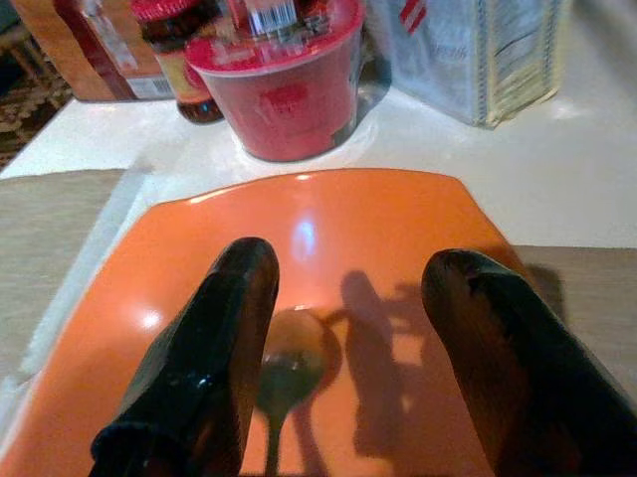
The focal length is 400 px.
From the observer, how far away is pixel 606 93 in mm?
269

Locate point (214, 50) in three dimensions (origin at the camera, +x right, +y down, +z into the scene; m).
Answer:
(-0.070, -0.123, 0.270)

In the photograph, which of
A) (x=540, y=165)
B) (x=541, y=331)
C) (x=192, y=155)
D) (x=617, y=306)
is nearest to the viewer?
(x=541, y=331)

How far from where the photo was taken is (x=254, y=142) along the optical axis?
300mm

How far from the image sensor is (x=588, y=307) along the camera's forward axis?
178 mm

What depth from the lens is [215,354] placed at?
0.06 m

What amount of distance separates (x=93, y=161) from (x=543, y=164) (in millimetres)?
385

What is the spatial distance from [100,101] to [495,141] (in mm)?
399

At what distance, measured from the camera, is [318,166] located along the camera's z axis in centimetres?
29.7

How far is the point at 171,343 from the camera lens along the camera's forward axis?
0.06 metres

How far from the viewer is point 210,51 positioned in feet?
0.89

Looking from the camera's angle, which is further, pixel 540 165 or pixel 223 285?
pixel 540 165

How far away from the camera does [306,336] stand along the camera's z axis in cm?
18.5

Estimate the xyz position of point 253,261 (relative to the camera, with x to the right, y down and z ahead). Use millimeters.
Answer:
(-14, 6, 85)

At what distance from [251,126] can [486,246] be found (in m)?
0.18

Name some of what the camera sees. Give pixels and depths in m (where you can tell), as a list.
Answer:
- red cap (162,9)
- pale printed carton (488,55): 0.223 m
- red lid (343,22): 0.253 m

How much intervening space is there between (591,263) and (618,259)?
12 mm

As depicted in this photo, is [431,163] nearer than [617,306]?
No
